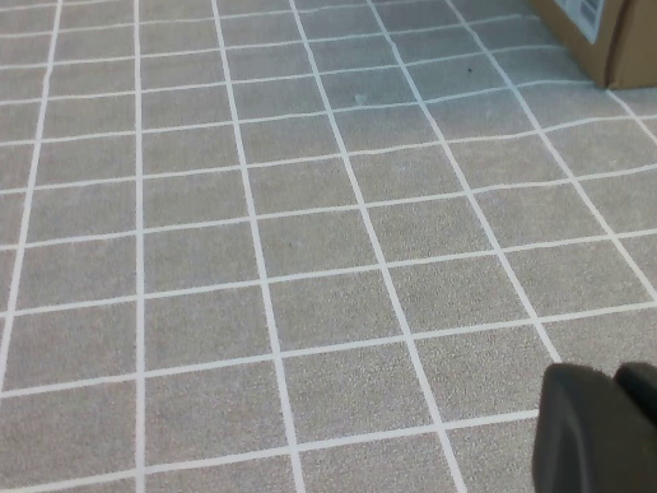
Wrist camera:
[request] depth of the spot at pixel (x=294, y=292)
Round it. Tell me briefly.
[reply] Relative to the camera, the spot at pixel (x=294, y=292) sits at a depth of 30 cm.
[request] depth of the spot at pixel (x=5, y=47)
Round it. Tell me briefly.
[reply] Relative to the camera, the spot at pixel (x=5, y=47) sits at a depth of 45 cm.
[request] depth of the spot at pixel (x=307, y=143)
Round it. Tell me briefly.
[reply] Relative to the camera, the spot at pixel (x=307, y=143) sits at a depth of 38 cm.
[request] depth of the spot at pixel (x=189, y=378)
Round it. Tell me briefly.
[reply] Relative to the camera, the spot at pixel (x=189, y=378) sits at a depth of 27 cm.
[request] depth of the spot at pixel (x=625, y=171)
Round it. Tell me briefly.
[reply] Relative to the camera, the spot at pixel (x=625, y=171) sits at a depth of 36 cm.
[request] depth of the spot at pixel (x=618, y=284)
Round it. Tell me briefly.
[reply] Relative to the camera, the spot at pixel (x=618, y=284) sits at a depth of 31 cm.
